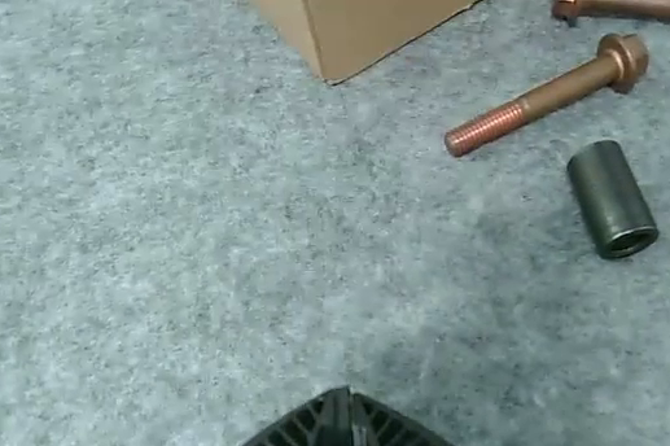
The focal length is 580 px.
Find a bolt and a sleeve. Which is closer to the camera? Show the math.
Bolt: at (550, 93), depth ≈ 20.5 cm
Sleeve: at (611, 199), depth ≈ 18.0 cm
Depths: 18.0 < 20.5
Closer: sleeve
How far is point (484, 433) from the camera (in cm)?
16.8
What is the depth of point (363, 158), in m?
0.214
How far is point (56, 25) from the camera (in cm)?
26.2
